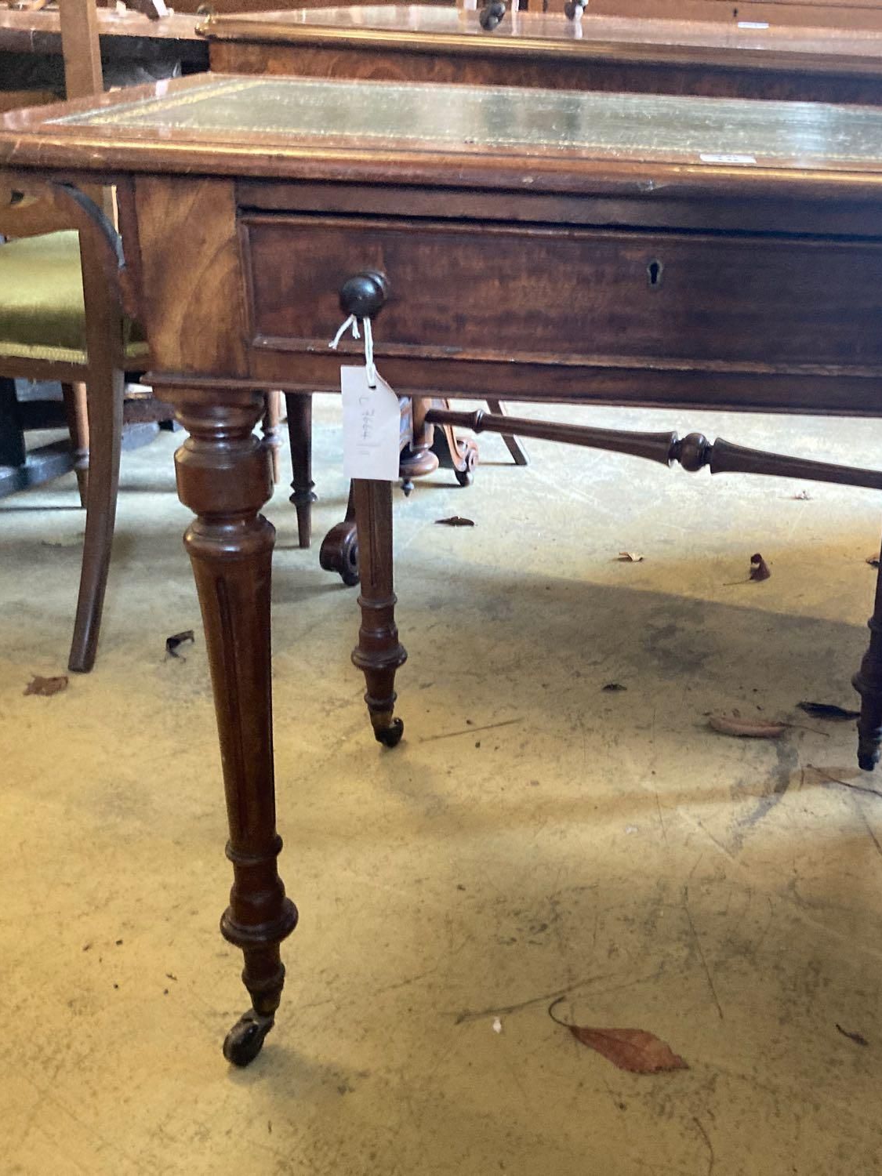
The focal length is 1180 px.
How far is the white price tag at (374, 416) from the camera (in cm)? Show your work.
Opposite edges: (366, 366), (370, 480)
Actual span ≈ 9.8 cm
Apparent span = √((370 − 366)² + (480 − 366)²) = 114 px
Distance from the camera = focal length × actual span / apparent span = 1180 × 9.8 / 114 = 101.4 cm
